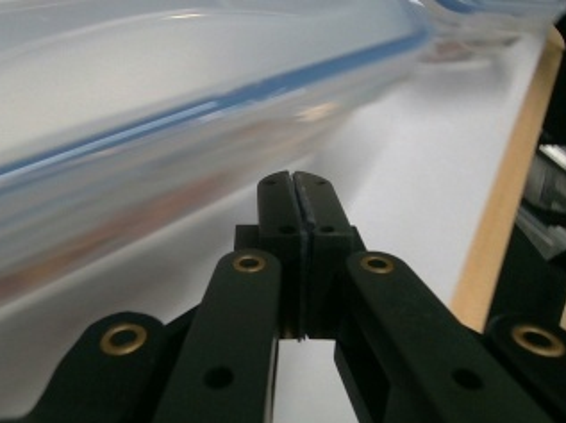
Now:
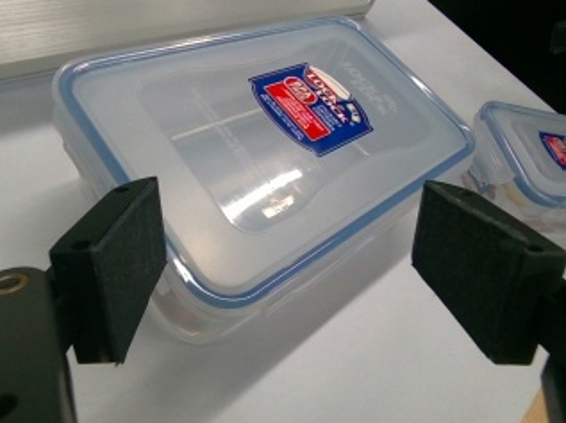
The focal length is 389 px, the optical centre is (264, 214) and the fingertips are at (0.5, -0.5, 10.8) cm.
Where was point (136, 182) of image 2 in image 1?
out of view
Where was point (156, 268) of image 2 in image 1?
out of view
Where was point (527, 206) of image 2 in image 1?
[441, 18]
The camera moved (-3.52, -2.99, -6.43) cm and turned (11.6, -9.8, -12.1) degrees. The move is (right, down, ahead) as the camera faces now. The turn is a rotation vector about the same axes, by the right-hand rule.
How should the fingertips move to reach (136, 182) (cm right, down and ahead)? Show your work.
Same point in image 1: out of view, so can't triangulate
Depth by eye: about 10.0 cm
Right of the camera = (x - centre x) * depth / focal length = (136 - 264) * 10.0 / 389 = -3.3 cm
Down from the camera = (y - centre y) * depth / focal length = (182 - 214) * 10.0 / 389 = -0.8 cm
Offset = (right, down, depth) - fingertips = (-3.3, -0.8, 10.0) - (0.5, -0.5, 10.8) = (-3.8, -0.3, -0.8) cm
Between the fingers? maybe
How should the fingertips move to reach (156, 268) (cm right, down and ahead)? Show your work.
Same point in image 1: out of view, so can't triangulate
Depth by eye: about 10.1 cm
Right of the camera = (x - centre x) * depth / focal length = (156 - 264) * 10.1 / 389 = -2.8 cm
Down from the camera = (y - centre y) * depth / focal length = (268 - 214) * 10.1 / 389 = 1.4 cm
Offset = (right, down, depth) - fingertips = (-2.8, 1.4, 10.1) - (0.5, -0.5, 10.8) = (-3.3, 1.9, -0.7) cm
Between the fingers? maybe
